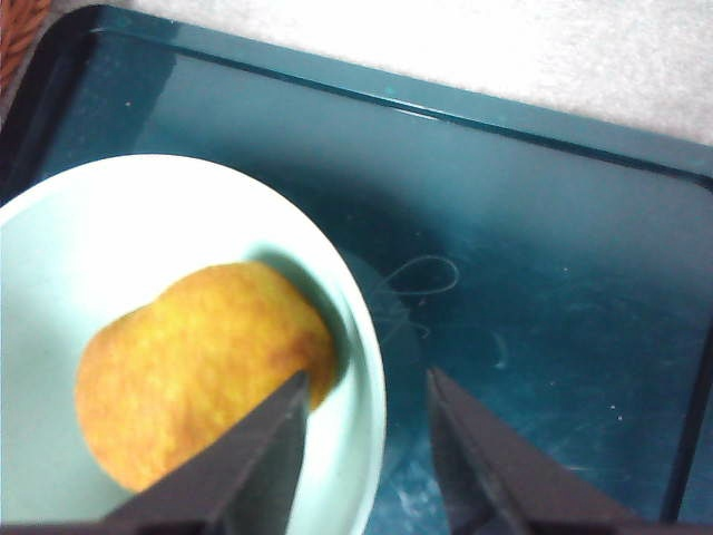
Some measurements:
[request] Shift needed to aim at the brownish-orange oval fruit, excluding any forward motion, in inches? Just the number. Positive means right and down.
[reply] (-1.7, -0.3)
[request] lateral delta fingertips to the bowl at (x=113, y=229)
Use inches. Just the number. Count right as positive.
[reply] -2.7
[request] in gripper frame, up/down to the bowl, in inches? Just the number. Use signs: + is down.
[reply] -1.3
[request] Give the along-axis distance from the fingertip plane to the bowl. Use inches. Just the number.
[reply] 1.1
